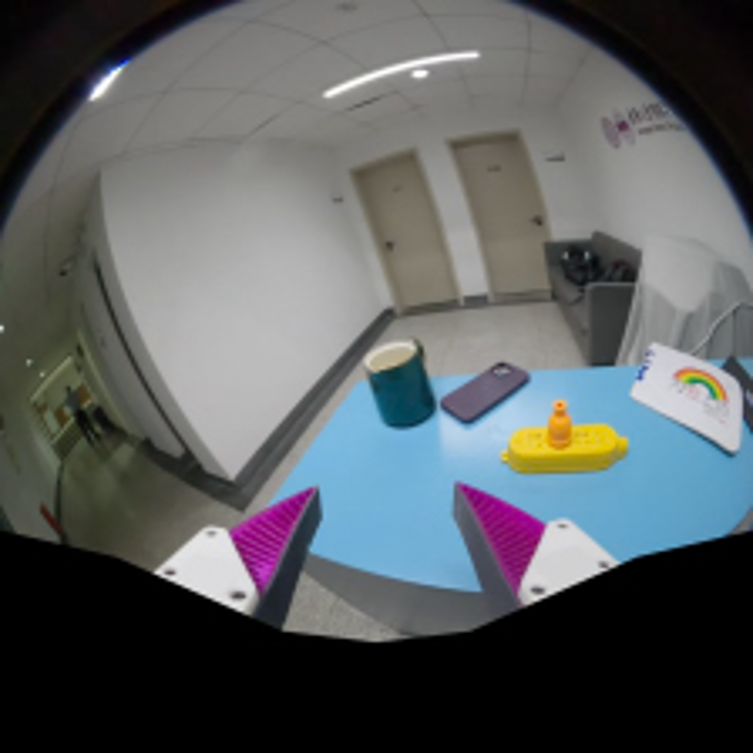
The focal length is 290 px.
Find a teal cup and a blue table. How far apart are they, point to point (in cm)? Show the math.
Teal cup: at (401, 381), depth: about 44.3 cm
Blue table: at (405, 505), depth: about 34.8 cm
Offset in the image plane: about 15.7 cm
Depth offset = 44.3 - 34.8 = 9.5 cm
Distance = sqrt(offset in the image plane^2 + depth offset^2) = sqrt(15.7^2 + 9.5^2) = 18.4 cm
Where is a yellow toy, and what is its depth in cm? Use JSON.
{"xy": [563, 438], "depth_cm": 29.4}
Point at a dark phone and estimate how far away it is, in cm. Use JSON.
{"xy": [485, 391], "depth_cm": 48.3}
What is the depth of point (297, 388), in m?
2.378
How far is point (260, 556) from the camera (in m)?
0.084
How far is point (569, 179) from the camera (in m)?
2.179
